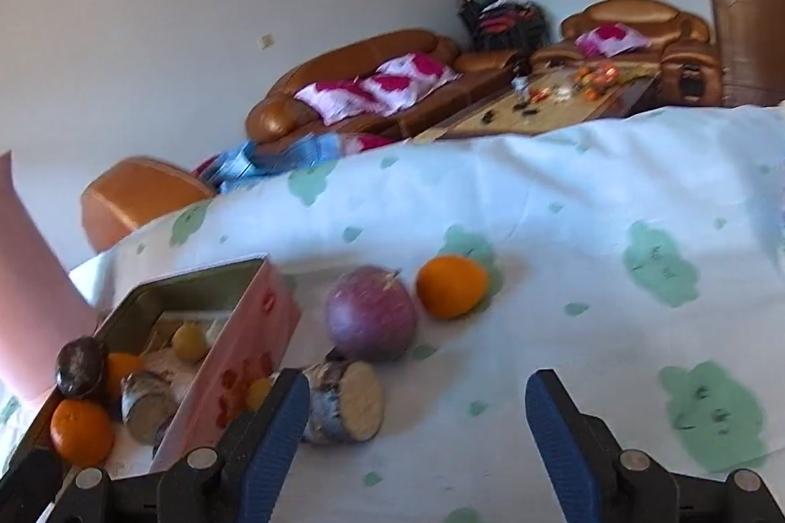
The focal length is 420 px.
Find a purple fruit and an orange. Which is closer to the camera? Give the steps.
Purple fruit: pixel (370, 313), depth ≈ 19.7 cm
Orange: pixel (453, 282), depth ≈ 22.6 cm
Depths: 19.7 < 22.6
Answer: purple fruit
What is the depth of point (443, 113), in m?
2.43
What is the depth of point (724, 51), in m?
2.65
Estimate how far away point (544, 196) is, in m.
0.26
